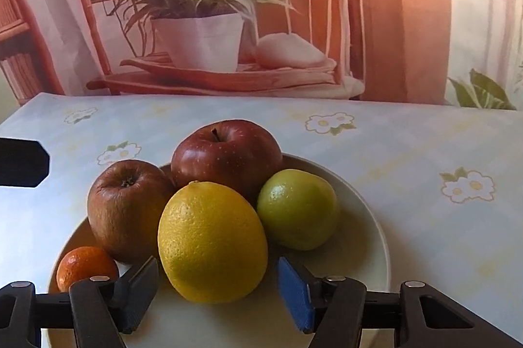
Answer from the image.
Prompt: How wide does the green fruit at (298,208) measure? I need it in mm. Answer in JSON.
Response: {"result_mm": 46}

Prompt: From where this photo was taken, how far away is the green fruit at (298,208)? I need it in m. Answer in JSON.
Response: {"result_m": 0.184}

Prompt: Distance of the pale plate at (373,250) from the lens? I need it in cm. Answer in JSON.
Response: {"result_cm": 17.4}

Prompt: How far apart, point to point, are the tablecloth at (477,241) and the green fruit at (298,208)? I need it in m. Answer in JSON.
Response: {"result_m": 0.122}

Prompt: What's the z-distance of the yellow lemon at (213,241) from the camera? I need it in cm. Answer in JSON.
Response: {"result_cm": 16.1}

